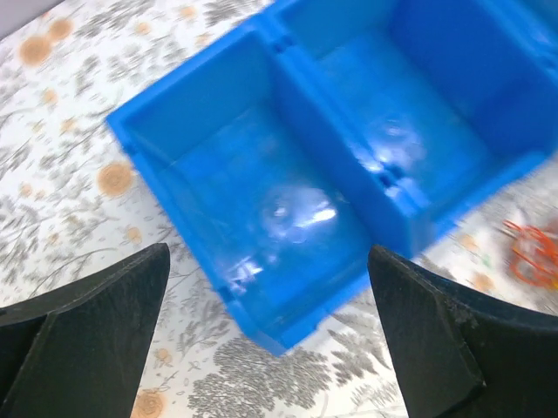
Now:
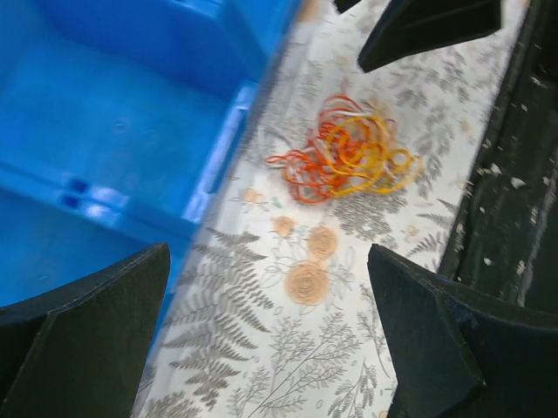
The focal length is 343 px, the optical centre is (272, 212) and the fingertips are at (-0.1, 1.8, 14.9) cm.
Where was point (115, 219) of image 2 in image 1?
[410, 213]
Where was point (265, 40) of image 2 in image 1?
out of view
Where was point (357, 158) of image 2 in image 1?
out of view
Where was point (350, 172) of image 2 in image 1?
out of view
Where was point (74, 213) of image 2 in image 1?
[380, 190]
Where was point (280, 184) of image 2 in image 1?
[498, 247]
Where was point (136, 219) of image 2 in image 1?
[418, 220]
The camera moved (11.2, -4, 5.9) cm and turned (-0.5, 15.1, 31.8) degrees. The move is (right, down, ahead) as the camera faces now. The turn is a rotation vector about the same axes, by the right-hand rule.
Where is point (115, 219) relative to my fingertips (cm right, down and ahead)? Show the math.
Match in image 1: (410, 213)
Lens distortion: small
Without the rotation = (410, 213) rotated by (0.5, -15.1, -31.8) degrees = (298, 165)
Parallax in x = 298 - 115 = 183 px
Pixels from centre = 298 - 272 = 26 px
Depth = (focal length · move right - pixels from centre · move ahead) / parallax = (343 · 11.2 - 26 · 5.9) / 183 = (3841.6 - 153.4) / 183 = 3688.2 / 183 = 20.2 cm
Right of the camera = (x - centre x) · depth / focal length = (115 - 272) · 20.2 / 343 = -9.2 cm
Down from the camera = (y - centre y) · depth / focal length = (219 - 212) · 20.2 / 343 = 0.4 cm
Offset = (right, down, depth) - fingertips = (-9.2, 0.4, 20.2) - (-0.1, 1.8, 14.9) = (-9.1, -1.4, 5.3) cm
Between the fingers? no
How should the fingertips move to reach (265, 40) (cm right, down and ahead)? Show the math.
Match in image 1: out of view, so can't triangulate
Depth ≈ 28.9 cm
Right of the camera = (x - centre x) · depth / focal length = (265 - 272) · 28.9 / 343 = -0.6 cm
Down from the camera = (y - centre y) · depth / focal length = (40 - 212) · 28.9 / 343 = -14.5 cm
Offset = (right, down, depth) - fingertips = (-0.6, -14.5, 28.9) - (-0.1, 1.8, 14.9) = (-0.5, -16.3, 14.0) cm
Between the fingers? no
